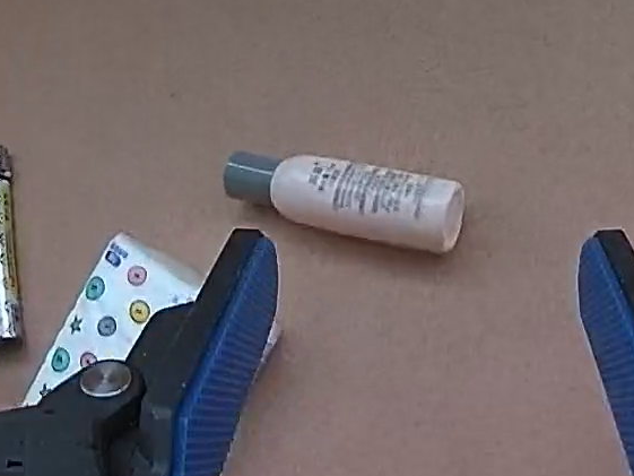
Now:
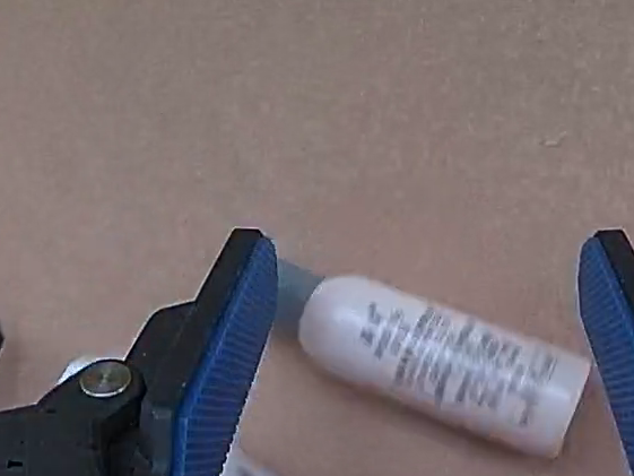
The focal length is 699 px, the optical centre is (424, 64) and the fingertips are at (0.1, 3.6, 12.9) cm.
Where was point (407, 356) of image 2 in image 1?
[338, 190]
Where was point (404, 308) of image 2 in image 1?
[335, 163]
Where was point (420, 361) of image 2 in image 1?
[347, 191]
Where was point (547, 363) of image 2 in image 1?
[427, 184]
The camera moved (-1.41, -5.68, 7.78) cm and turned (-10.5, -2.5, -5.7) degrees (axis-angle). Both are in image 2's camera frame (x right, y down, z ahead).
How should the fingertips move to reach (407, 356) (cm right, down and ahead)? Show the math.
In image 1: (338, 190)
Lens distortion: noticeable, but triangulation still works here
Without the rotation = (338, 190) rotated by (10.5, 2.5, 5.7) degrees = (364, 53)
Shift in y = 53 - 356 = -303 px
Pixels from centre = 53 - 64 = -11 px
Depth = (focal length × move down - pixels from centre × move ahead) / shift = (699 × (-5.68) - (-11) × 7.78) / (-303) = (-3970.32 - (-85.58)) / (-303) = -3884.74 / (-303) = 12.8 cm
Right of the camera ≈ -0.3 cm
Down from the camera ≈ 5.7 cm
Offset = (right, down, depth) - fingertips = (-0.3, 5.7, 12.8) - (0.1, 3.6, 12.9) = (-0.4, 2.1, -0.1) cm
Would the fingertips close on that exact spot? no
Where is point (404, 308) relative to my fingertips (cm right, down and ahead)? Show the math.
In image 1: (335, 163)
Lens distortion: small
Without the rotation = (335, 163) rotated by (10.5, 2.5, 5.7) degrees = (364, 27)
Shift in y = 27 - 308 = -281 px
Pixels from centre = 27 - 64 = -37 px
Depth = (focal length × move down - pixels from centre × move ahead) / shift = (699 × (-5.68) - (-37) × 7.78) / (-281) = (-3970.32 - (-287.86)) / (-281) = -3682.46 / (-281) = 13.1 cm
Right of the camera ≈ -0.4 cm
Down from the camera ≈ 4.8 cm
Offset = (right, down, depth) - fingertips = (-0.4, 4.8, 13.1) - (0.1, 3.6, 12.9) = (-0.5, 1.2, 0.2) cm
Would the fingertips close on that exact spot? maybe
